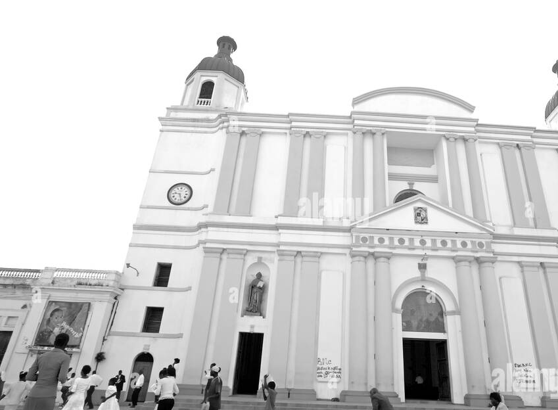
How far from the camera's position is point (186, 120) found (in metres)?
25.9

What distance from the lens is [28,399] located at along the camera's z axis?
5253mm

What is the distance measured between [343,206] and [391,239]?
3305mm

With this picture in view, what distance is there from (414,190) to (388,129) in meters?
4.01

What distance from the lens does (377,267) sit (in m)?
18.4

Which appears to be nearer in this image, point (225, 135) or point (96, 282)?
point (96, 282)

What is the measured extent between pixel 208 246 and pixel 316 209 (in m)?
5.95

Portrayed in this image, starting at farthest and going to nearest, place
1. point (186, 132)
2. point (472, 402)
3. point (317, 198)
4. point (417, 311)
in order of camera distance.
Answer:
point (186, 132), point (317, 198), point (417, 311), point (472, 402)

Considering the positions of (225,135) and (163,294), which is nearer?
(163,294)

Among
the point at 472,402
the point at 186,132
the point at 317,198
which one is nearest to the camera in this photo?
the point at 472,402

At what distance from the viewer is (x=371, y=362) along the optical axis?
53.7ft

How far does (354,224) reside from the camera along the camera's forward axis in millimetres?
19512

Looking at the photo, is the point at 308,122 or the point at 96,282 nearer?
the point at 96,282

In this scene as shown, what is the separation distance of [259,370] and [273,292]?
3.80 m

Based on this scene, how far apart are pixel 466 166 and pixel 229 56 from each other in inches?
797

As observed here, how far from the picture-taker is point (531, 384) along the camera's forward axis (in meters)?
15.4

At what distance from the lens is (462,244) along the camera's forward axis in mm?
18590

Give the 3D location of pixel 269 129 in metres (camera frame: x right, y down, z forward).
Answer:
(-0.44, -4.52, 24.03)

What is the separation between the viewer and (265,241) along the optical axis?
20.2 m

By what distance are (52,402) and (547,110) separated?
113 feet

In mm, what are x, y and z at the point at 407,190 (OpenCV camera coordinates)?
(7833, -860, 22555)

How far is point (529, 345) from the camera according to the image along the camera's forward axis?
16.2 meters

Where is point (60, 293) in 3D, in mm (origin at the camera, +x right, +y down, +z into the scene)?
(-10434, 4379, 19957)
